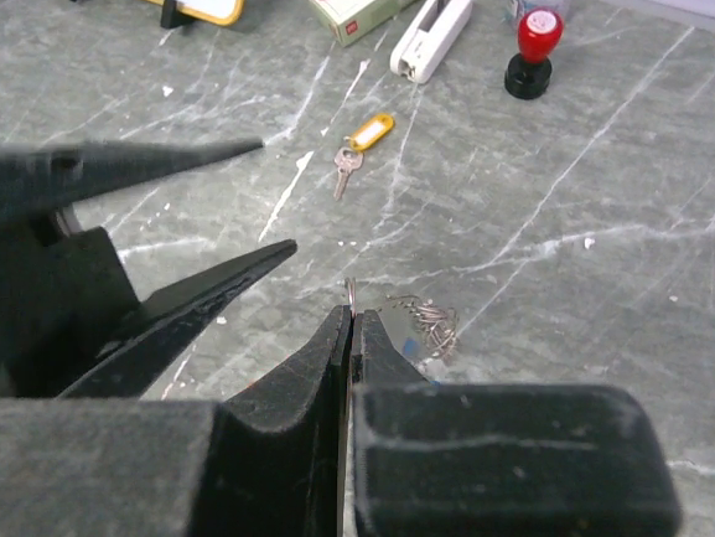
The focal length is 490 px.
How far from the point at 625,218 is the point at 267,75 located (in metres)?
0.368

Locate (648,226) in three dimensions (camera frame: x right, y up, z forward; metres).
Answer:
(0.242, 0.035, 0.394)

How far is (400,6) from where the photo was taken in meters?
0.492

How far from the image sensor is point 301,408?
0.075m

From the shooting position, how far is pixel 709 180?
0.399 metres

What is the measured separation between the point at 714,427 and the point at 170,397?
41.7cm

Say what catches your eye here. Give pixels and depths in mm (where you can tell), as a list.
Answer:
- blue key [412, 345]: 391 mm
- keyring [351, 292]

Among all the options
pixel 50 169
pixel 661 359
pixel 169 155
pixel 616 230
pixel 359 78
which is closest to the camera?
pixel 50 169

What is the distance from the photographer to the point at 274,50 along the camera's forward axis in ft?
1.663

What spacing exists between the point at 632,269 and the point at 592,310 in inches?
1.92

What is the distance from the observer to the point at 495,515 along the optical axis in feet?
0.096

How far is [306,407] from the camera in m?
0.075

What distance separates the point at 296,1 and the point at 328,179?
0.738ft

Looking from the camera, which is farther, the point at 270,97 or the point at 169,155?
the point at 270,97

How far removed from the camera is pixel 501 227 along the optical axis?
0.411 m

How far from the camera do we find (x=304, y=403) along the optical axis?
3.06 inches

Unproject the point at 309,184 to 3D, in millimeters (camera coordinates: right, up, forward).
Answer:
(-44, 78, 451)

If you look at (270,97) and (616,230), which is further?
(270,97)
